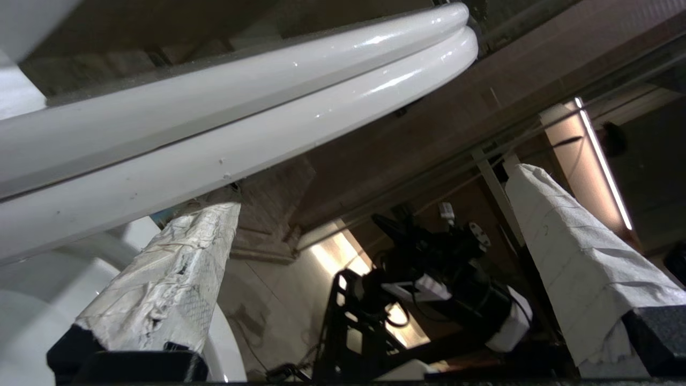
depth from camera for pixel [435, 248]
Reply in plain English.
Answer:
Judging by eye, pixel [435, 248] is 0.64 m from the camera.
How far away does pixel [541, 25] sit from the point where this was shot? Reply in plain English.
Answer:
Looking through the camera, pixel [541, 25] is about 1.56 m away.
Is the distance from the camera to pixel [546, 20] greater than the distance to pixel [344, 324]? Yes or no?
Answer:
Yes
